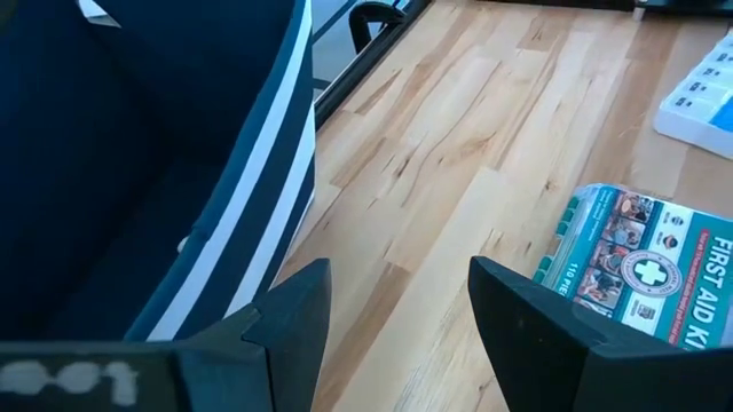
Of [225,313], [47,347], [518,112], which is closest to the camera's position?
[47,347]

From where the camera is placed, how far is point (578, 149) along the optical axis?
402mm

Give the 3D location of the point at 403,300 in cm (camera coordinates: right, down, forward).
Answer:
(3.3, 8.6, 35.4)

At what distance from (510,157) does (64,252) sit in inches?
18.84

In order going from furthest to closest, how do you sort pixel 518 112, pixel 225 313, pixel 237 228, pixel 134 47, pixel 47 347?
pixel 518 112 > pixel 134 47 > pixel 225 313 > pixel 237 228 > pixel 47 347

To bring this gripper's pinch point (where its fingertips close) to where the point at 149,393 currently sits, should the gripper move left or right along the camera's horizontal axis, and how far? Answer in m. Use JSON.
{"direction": "left", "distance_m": 0.031}

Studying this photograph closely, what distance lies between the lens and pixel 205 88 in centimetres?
35.4

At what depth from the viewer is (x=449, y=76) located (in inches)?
20.55

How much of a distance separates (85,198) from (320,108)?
0.981ft

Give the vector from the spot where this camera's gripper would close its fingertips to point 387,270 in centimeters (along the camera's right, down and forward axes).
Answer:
(0.9, 4.2, 26.6)

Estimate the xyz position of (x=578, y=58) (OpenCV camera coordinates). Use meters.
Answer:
(0.275, -0.198, 0.481)

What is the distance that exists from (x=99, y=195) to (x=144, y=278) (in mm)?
105

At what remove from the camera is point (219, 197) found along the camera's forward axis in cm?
15.9

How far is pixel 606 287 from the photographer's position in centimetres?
27.0

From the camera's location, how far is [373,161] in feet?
1.521

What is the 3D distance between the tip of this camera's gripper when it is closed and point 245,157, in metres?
0.103

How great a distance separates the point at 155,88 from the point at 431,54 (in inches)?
14.99

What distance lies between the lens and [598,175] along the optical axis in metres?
0.379

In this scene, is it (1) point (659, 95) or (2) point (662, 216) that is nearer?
(2) point (662, 216)

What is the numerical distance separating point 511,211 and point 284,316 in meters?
0.351

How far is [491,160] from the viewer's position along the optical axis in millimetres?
422

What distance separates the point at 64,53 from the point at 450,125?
1.316 feet

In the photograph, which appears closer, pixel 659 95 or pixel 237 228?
pixel 237 228

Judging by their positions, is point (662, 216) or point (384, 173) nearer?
point (662, 216)

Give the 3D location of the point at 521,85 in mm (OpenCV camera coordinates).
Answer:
(198, -162, 479)

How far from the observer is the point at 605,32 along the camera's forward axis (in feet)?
1.630

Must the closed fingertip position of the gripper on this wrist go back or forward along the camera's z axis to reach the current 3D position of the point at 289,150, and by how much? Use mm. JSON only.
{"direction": "forward", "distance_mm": 154}
